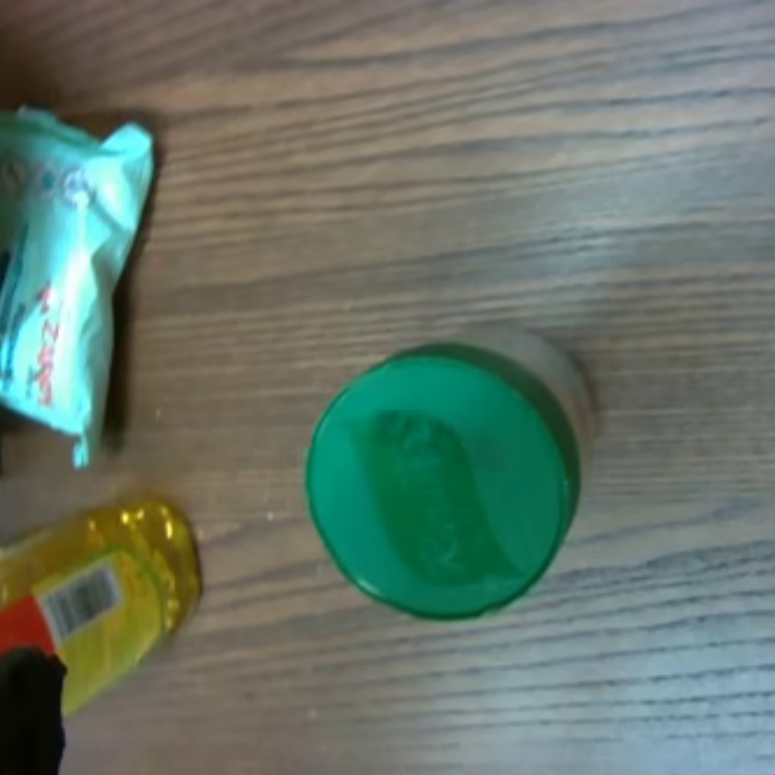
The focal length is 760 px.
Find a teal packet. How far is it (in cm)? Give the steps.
Pixel: (66, 178)
Edge pixels: (53, 426), (61, 123)
Apparent size = sqrt((61 - 53)^2 + (426 - 123)^2) = 303 px
Physical size: about 10.5 cm
Distance = focal length * physical size / apparent size = 760 * 10.5 / 303 = 26.3 cm
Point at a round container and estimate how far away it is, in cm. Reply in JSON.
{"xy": [448, 457], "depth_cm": 17.6}
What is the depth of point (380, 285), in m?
0.26
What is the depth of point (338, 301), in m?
0.26
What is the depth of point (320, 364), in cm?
27.1
